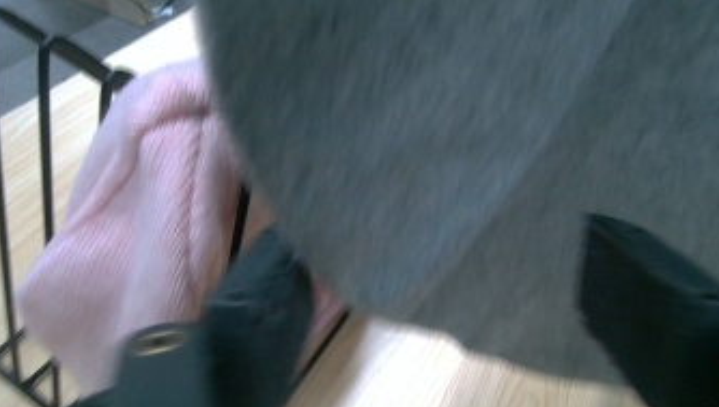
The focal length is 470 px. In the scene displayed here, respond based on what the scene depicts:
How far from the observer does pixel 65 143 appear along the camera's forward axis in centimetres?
39.7

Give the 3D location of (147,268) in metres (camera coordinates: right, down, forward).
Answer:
(-0.054, 0.017, 0.124)

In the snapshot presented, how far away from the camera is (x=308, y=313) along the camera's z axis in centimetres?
9.1

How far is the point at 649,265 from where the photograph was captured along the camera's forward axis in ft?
0.250

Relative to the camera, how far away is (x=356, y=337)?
0.951 ft

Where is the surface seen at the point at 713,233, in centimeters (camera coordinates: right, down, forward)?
(9.7, 0.8, 11.9)

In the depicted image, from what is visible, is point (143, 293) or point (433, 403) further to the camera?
point (433, 403)

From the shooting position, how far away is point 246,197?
13.5cm

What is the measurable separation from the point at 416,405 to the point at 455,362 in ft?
0.117

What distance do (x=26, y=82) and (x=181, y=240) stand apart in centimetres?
157.7

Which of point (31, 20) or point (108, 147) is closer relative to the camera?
point (108, 147)

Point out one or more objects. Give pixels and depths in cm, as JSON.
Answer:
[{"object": "pink knitted cloth", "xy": [125, 244], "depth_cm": 13.7}]

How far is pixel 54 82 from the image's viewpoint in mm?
1398

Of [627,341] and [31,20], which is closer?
[627,341]

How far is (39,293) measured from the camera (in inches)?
5.70

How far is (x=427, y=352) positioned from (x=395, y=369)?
23mm

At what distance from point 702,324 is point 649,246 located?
0.021m

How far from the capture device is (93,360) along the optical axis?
152 mm
